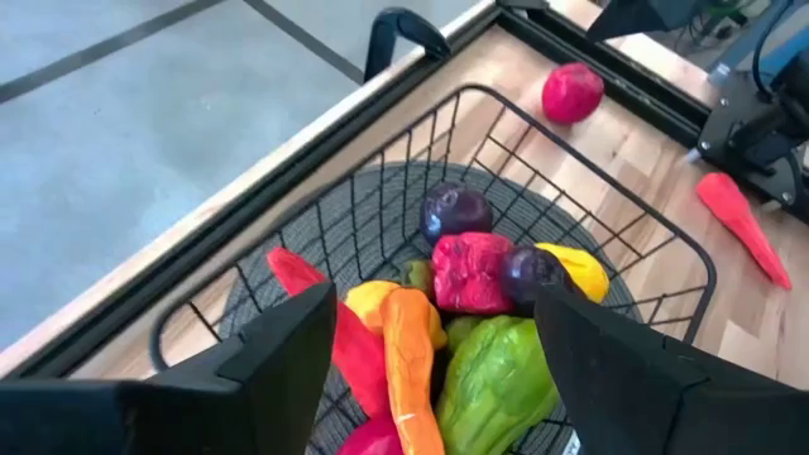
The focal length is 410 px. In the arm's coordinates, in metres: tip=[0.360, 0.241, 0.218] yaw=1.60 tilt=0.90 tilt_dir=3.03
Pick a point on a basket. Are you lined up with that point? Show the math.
Basket: at (372, 235)
Spot straight below the gripper: (373, 402)
Error right in the image ≈ -0.004 m
Error up in the image ≈ 0.148 m
Image right, in the arm's axes = (cos(yaw), sin(yaw)) = (cos(1.60), sin(1.60)) = (-0.029, 1.000)
Image up, in the arm's axes = (-sin(yaw), cos(yaw)) = (-1.000, -0.029)
Move = error right × image right + error up × image up = -0.004 × (-0.029, 1.000) + 0.148 × (-1.000, -0.029) = (-0.148, -0.008) m
Target = tip + move = (0.360, 0.241) + (-0.148, -0.008) = (0.212, 0.233) m
Distance to move = √((-0.148)² + (-0.008)²) = 0.148 m
Lined up (within 0.02 m)? 0.148 ≥ 0.02, so no
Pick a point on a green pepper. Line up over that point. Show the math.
Green pepper: at (498, 398)
Spot straight below the gripper: (373, 402)
Error right in the image ≈ 0.070 m
Error up in the image ≈ -0.001 m
Image right, in the arm's axes = (cos(yaw), sin(yaw)) = (cos(1.60), sin(1.60)) = (-0.029, 1.000)
Image up, in the arm's axes = (-sin(yaw), cos(yaw)) = (-1.000, -0.029)
Move = error right × image right + error up × image up = 0.070 × (-0.029, 1.000) + (-0.001) × (-1.000, -0.029) = (-0.001, 0.070) m
Target = tip + move = (0.360, 0.241) + (-0.001, 0.070) = (0.359, 0.311) m
Distance to move = √((-0.001)² + 0.070²) = 0.070 m
Lined up to begin with (within 0.02 m)? 0.070 ≥ 0.02, so no
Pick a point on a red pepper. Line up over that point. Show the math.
Red pepper: at (358, 348)
Spot straight below the gripper: (373, 402)
Error right in the image ≈ -0.013 m
Error up in the image ≈ 0.029 m
Image right, in the arm's axes = (cos(yaw), sin(yaw)) = (cos(1.60), sin(1.60)) = (-0.029, 1.000)
Image up, in the arm's axes = (-sin(yaw), cos(yaw)) = (-1.000, -0.029)
Move = error right × image right + error up × image up = -0.013 × (-0.029, 1.000) + 0.029 × (-1.000, -0.029) = (-0.029, -0.014) m
Target = tip + move = (0.360, 0.241) + (-0.029, -0.014) = (0.331, 0.227) m
Distance to move = √((-0.029)² + (-0.014)²) = 0.032 m
Lined up to begin with (within 0.02 m)? 0.032 ≥ 0.02, so no
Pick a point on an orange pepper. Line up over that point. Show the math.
Orange pepper: at (411, 321)
Spot straight below the gripper: (373, 402)
Error right in the image ≈ 0.018 m
Error up in the image ≈ 0.043 m
Image right, in the arm's axes = (cos(yaw), sin(yaw)) = (cos(1.60), sin(1.60)) = (-0.029, 1.000)
Image up, in the arm's axes = (-sin(yaw), cos(yaw)) = (-1.000, -0.029)
Move = error right × image right + error up × image up = 0.018 × (-0.029, 1.000) + 0.043 × (-1.000, -0.029) = (-0.044, 0.017) m
Target = tip + move = (0.360, 0.241) + (-0.044, 0.017) = (0.316, 0.258) m
Distance to move = √((-0.044)² + 0.017²) = 0.047 m
Lined up to begin with (within 0.02 m)? 0.047 ≥ 0.02, so no
